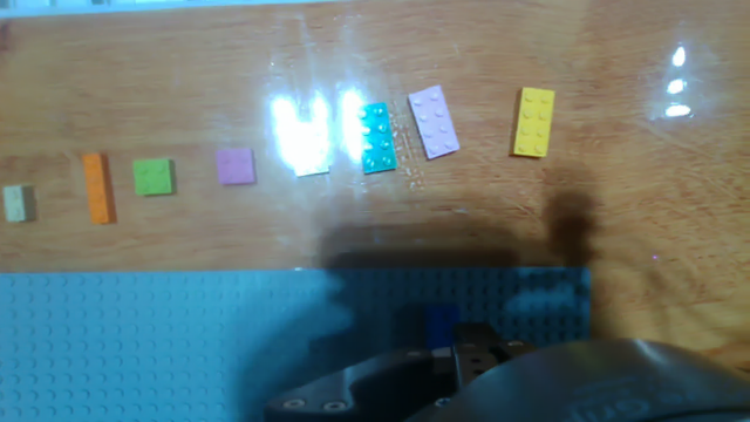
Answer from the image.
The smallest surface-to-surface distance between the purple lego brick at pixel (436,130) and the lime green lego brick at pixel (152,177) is 11.5 cm.
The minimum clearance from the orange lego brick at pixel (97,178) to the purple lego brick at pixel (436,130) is 14.3 cm.
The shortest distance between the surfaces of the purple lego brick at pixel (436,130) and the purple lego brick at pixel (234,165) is 7.8 cm.
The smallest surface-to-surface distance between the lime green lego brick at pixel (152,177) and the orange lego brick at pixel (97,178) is 1.3 cm.
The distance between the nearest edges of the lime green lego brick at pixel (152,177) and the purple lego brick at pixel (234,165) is 2.1 cm.
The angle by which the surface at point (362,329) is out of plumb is 89 deg.
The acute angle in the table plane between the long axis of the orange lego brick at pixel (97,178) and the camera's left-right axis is 85 deg.
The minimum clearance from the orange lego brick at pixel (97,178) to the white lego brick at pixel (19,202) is 2.7 cm.
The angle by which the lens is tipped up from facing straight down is 5 deg.
